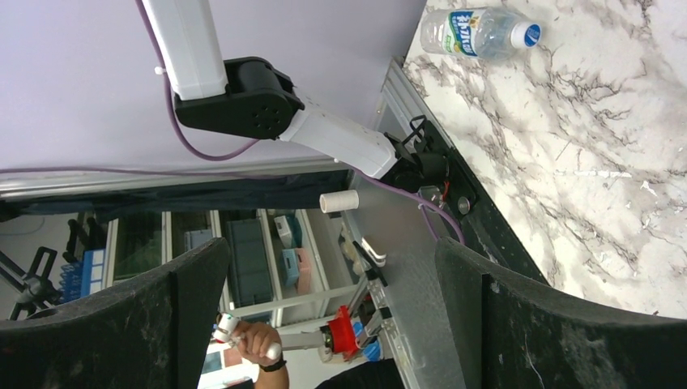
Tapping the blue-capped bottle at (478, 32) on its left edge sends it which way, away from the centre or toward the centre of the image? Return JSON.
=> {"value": "away from the centre"}
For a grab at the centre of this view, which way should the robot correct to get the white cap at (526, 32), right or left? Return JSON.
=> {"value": "right"}
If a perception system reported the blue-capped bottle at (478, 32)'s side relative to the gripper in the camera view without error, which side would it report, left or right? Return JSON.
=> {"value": "right"}
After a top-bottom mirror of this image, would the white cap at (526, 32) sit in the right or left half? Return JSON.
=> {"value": "right"}
